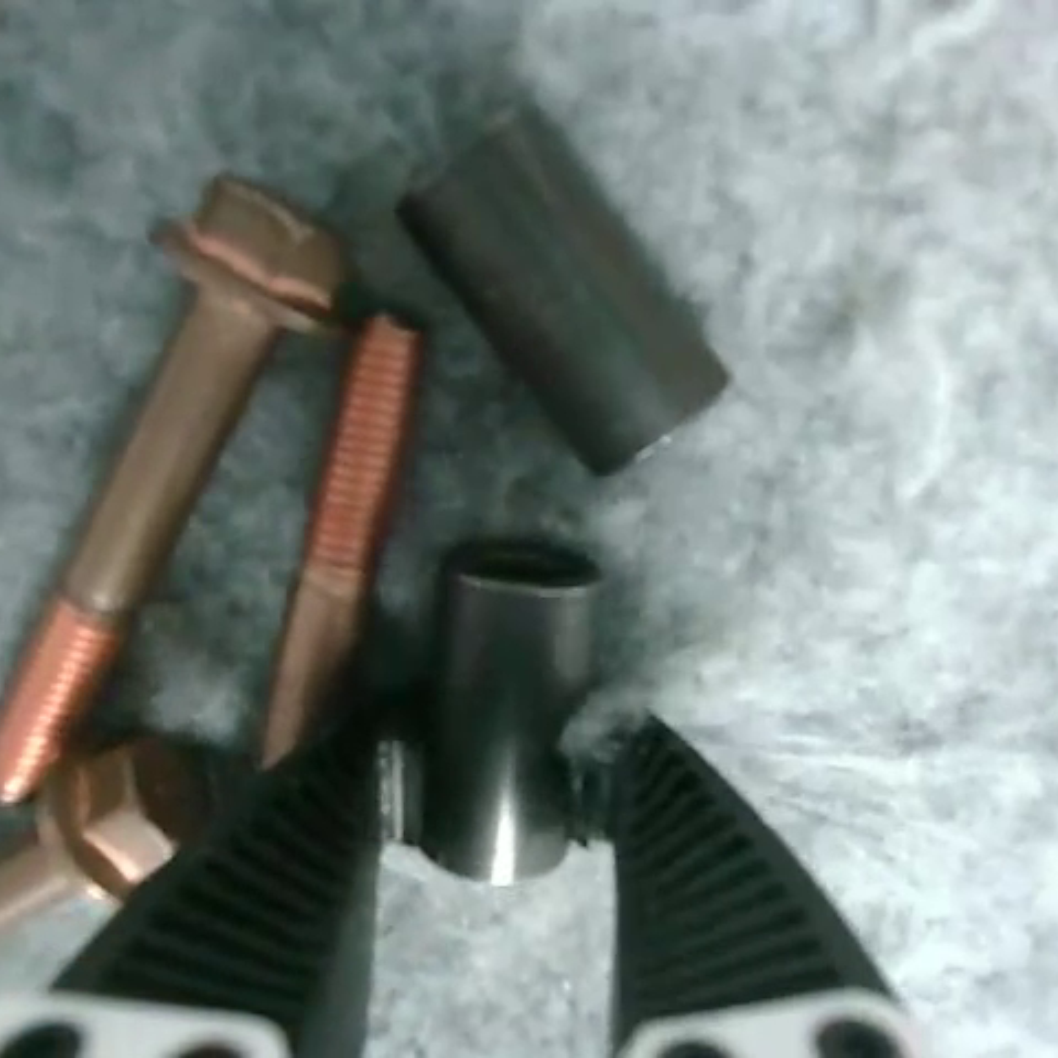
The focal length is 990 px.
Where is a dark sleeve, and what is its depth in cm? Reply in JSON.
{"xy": [510, 638], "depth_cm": 10.2}
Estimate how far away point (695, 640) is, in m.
0.120
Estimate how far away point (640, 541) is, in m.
0.118
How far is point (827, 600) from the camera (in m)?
0.119
